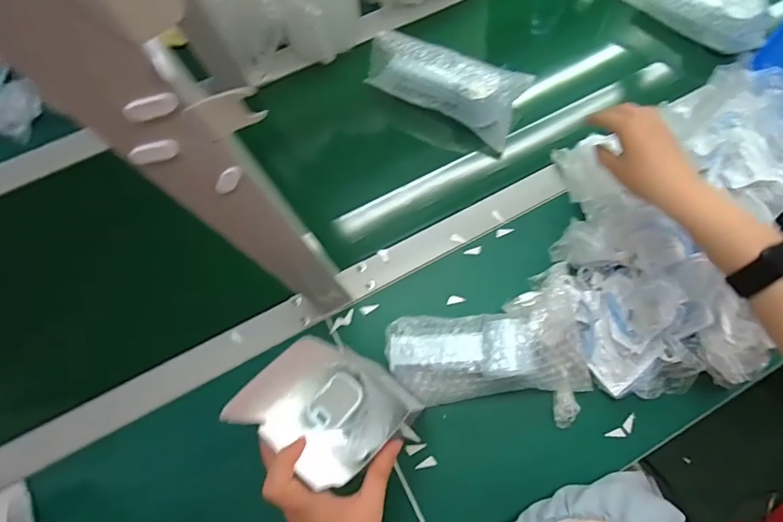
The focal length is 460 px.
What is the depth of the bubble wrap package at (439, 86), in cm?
60.0
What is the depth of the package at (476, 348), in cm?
49.3
